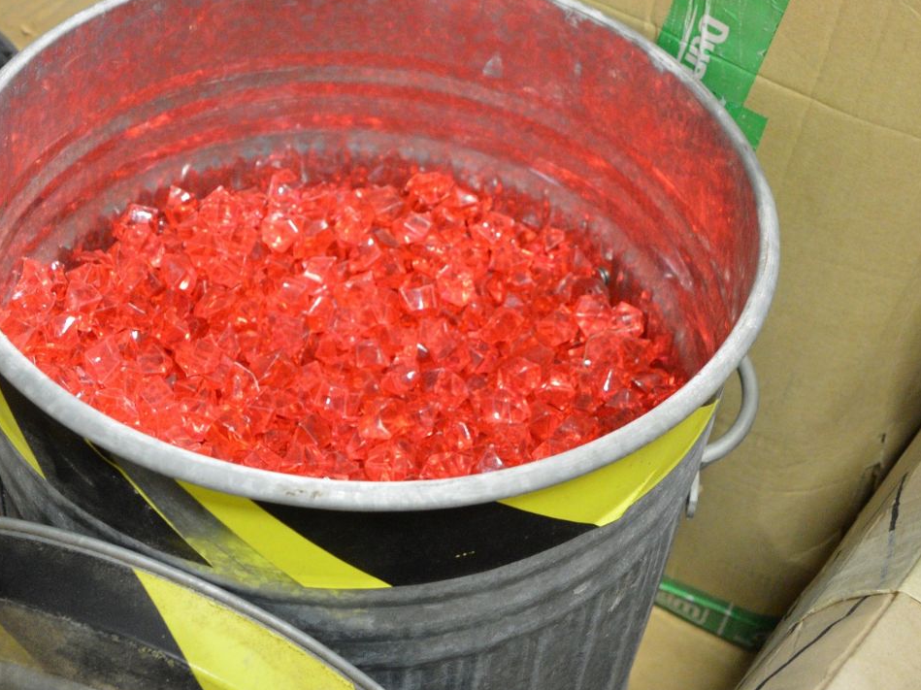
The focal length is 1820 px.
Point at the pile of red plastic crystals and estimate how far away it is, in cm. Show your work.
Location: (345, 325)
Endpoints: (4, 309), (669, 347)
Size in pixels = √((669 − 4)² + (347 − 309)²) = 666 px
Real size ≈ 38.8 cm
Distance = focal length × real size / size in pixels = 1820 × 38.8 / 666 = 106.0 cm
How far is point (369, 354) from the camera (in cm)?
103.0
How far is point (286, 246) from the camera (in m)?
1.110
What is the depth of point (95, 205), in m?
1.117
